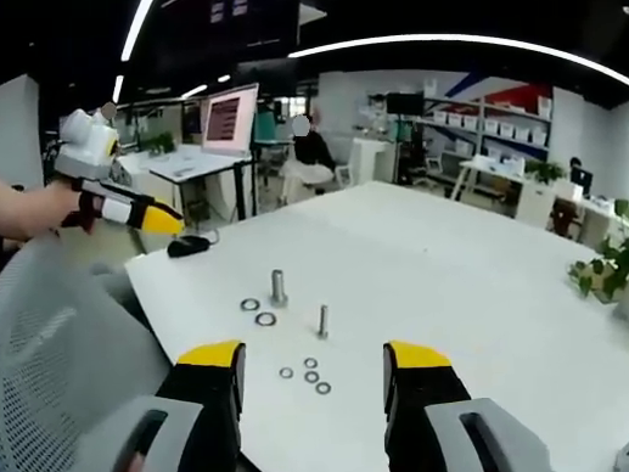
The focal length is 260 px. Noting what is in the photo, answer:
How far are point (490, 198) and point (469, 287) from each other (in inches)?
162.34

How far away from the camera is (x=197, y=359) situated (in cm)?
8.3

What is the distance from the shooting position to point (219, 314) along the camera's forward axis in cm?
39.8

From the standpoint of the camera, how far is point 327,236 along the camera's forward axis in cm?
68.1

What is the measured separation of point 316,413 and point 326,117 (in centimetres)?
624.5

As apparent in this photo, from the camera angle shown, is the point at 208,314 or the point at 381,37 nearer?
the point at 208,314

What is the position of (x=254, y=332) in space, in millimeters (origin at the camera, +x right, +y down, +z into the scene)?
(-90, 149, 367)

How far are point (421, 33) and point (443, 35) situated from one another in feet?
1.219

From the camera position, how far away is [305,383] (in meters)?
0.288

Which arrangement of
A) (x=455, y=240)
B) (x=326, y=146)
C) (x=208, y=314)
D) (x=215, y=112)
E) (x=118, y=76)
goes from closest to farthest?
(x=208, y=314), (x=455, y=240), (x=215, y=112), (x=326, y=146), (x=118, y=76)

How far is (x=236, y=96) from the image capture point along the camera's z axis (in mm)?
764

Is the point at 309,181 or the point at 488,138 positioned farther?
the point at 488,138

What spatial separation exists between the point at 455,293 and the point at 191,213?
7.737ft

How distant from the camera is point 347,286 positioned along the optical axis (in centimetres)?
48.2

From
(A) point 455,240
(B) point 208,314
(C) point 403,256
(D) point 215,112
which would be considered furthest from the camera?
(D) point 215,112

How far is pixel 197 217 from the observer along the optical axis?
232.8cm

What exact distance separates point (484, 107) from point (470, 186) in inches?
62.59

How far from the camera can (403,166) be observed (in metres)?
3.961

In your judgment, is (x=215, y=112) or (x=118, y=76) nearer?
(x=215, y=112)

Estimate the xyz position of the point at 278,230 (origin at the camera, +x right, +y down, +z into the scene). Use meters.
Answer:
(-0.101, -0.015, 0.713)

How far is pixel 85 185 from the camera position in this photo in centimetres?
19.2

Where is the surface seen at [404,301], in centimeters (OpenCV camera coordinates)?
(16.5, 11.9, 44.0)

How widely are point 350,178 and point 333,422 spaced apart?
8.507 ft
